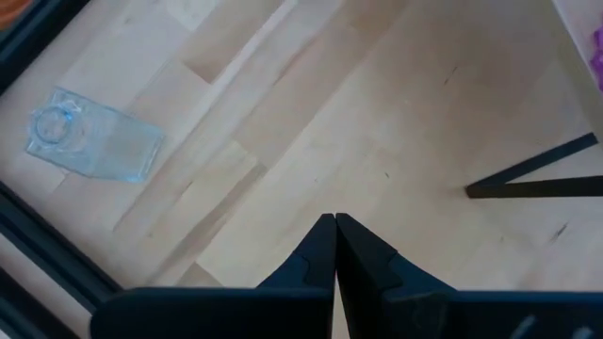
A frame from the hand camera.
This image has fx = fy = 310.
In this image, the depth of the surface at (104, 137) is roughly 21 cm.
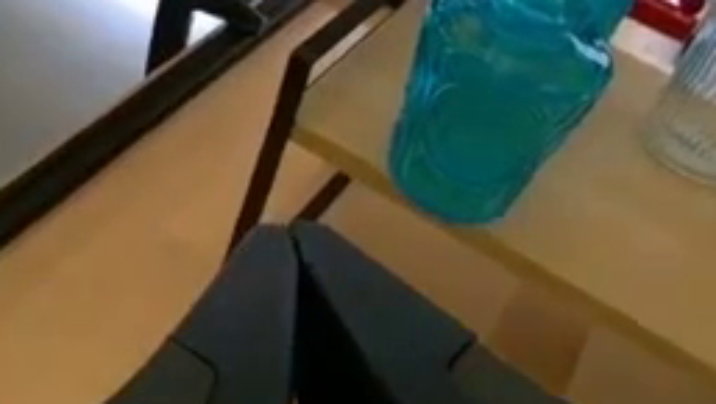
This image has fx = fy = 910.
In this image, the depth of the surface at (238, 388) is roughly 7 cm.
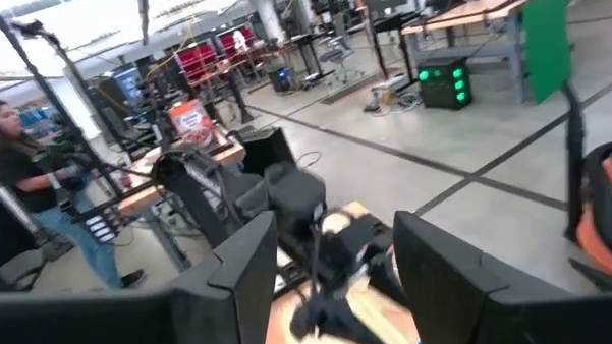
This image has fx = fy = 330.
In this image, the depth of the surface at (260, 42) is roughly 522 cm.
